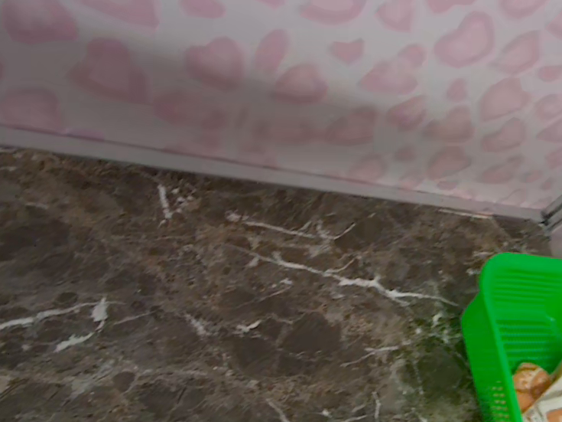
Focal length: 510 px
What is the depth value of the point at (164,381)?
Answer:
Roughly 0.517 metres.
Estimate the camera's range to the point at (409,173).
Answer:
Roughly 0.748 metres.
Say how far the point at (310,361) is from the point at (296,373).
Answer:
Roughly 0.020 metres.
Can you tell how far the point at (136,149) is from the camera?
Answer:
Roughly 0.636 metres.
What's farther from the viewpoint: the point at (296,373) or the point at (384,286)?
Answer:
The point at (384,286).
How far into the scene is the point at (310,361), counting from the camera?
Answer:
Roughly 0.568 metres.
